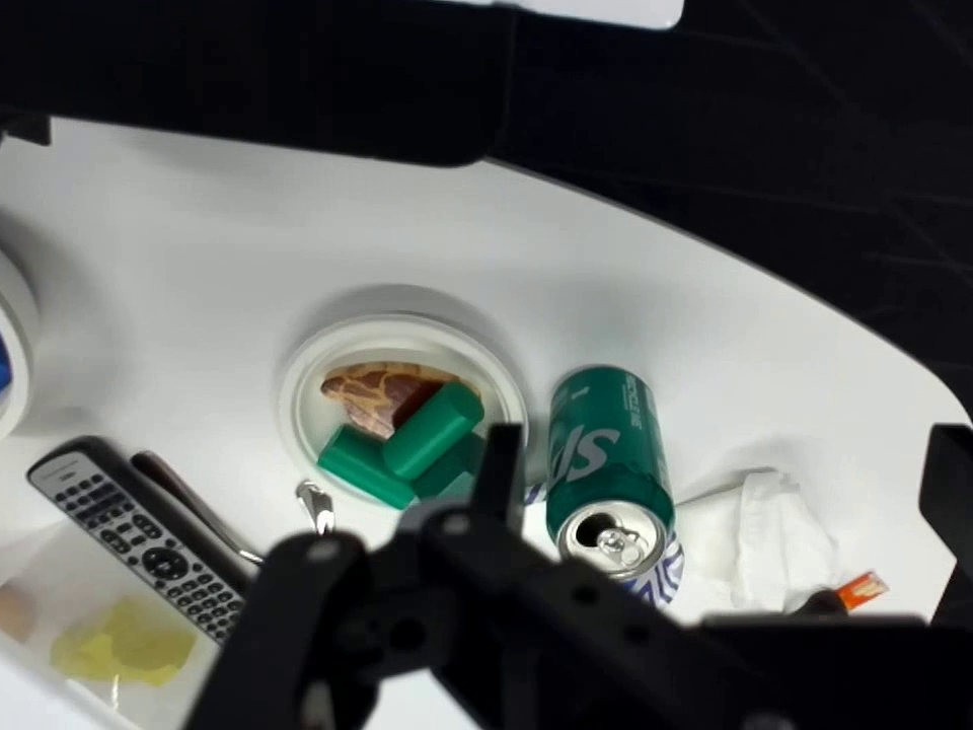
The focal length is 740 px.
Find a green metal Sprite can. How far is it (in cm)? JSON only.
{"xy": [609, 515], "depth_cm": 36.0}
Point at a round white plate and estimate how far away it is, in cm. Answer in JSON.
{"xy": [401, 338], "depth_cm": 43.7}
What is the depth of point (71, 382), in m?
0.452
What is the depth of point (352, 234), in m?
0.410
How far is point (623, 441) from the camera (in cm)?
38.8
